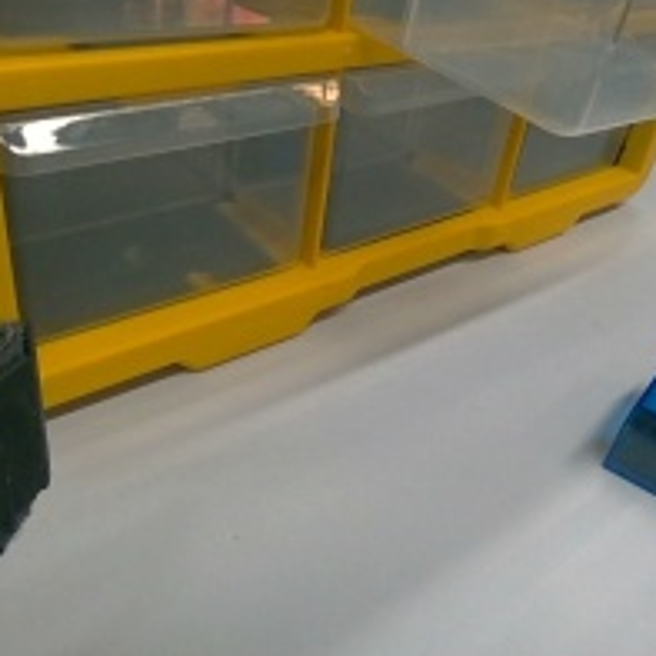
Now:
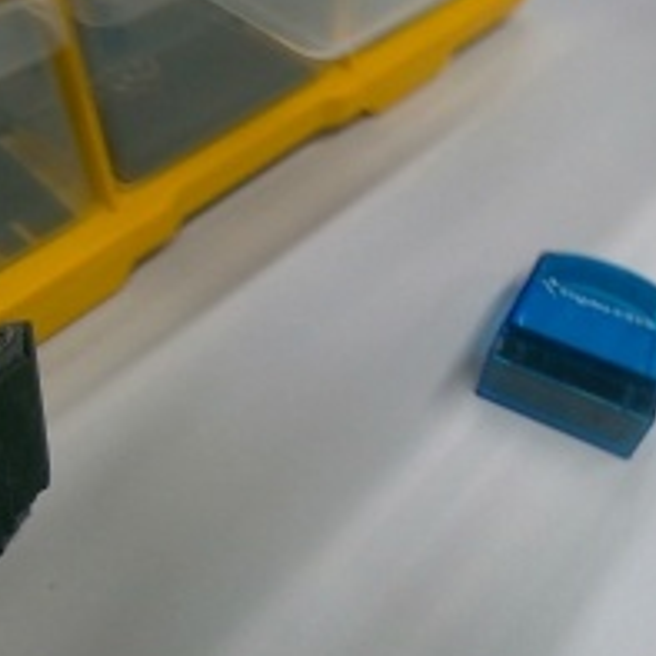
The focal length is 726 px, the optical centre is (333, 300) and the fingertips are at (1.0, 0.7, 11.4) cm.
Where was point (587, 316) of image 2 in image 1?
out of view
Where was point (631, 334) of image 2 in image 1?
out of view
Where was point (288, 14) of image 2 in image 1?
[539, 110]
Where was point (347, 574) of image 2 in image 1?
[488, 586]
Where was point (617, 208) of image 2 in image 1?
out of view
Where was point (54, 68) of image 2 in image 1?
[314, 138]
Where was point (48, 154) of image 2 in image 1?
[263, 219]
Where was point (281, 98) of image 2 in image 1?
[447, 217]
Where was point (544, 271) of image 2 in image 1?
out of view
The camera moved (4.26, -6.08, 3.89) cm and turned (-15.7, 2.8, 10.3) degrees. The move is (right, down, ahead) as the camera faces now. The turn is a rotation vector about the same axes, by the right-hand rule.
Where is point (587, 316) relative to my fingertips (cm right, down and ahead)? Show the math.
Match in image 1: out of view, so can't triangulate
Depth ≈ 22.8 cm
Right of the camera = (x - centre x) × depth / focal length = (587 - 333) × 22.8 / 726 = 8.0 cm
Down from the camera = (y - centre y) × depth / focal length = (316 - 300) × 22.8 / 726 = 0.5 cm
Offset = (right, down, depth) - fingertips = (8.0, 0.5, 22.8) - (1.0, 0.7, 11.4) = (7.0, -0.2, 11.4) cm
Would the fingertips close on that exact spot? no
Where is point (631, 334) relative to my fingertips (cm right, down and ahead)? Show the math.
Match in image 1: out of view, so can't triangulate
Depth ≈ 22.4 cm
Right of the camera = (x - centre x) × depth / focal length = (631 - 333) × 22.4 / 726 = 9.2 cm
Down from the camera = (y - centre y) × depth / focal length = (334 - 300) × 22.4 / 726 = 1.0 cm
Offset = (right, down, depth) - fingertips = (9.2, 1.0, 22.4) - (1.0, 0.7, 11.4) = (8.2, 0.3, 11.0) cm
Would the fingertips close on that exact spot? no
